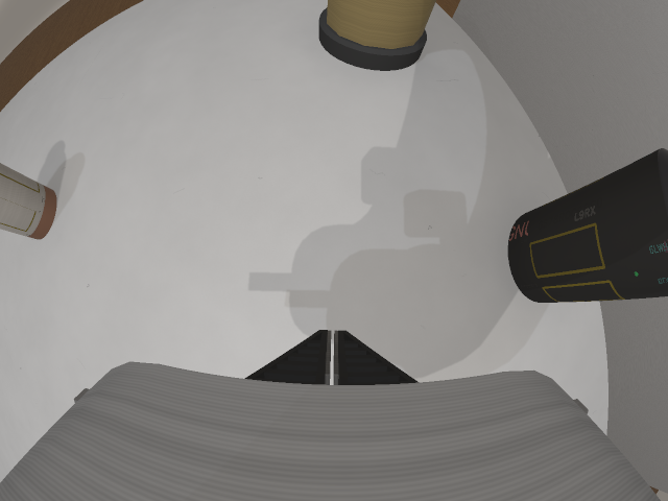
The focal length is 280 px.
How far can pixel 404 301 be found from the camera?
0.15 meters

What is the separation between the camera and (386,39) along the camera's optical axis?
5.94 inches

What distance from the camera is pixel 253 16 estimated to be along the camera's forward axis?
0.19m

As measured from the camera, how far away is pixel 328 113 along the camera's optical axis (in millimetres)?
169

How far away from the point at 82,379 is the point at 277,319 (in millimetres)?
167

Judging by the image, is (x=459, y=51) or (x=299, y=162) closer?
(x=299, y=162)

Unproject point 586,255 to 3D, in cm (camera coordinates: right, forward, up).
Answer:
(12.0, 9.2, -0.2)

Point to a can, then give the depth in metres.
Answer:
(597, 239), 0.084 metres

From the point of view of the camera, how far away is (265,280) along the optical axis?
0.490 ft

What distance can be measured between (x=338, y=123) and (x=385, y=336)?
5.36 inches

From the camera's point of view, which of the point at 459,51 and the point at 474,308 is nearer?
the point at 474,308

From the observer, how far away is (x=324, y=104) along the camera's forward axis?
170 millimetres

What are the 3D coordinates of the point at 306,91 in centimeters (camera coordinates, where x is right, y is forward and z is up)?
(-2.0, 17.1, 11.2)

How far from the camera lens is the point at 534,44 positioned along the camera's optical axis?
278 mm

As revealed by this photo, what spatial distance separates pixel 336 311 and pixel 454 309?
0.235 feet

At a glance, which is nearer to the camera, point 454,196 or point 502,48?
point 454,196

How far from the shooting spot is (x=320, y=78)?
0.17 m

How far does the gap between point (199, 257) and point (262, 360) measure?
70 millimetres
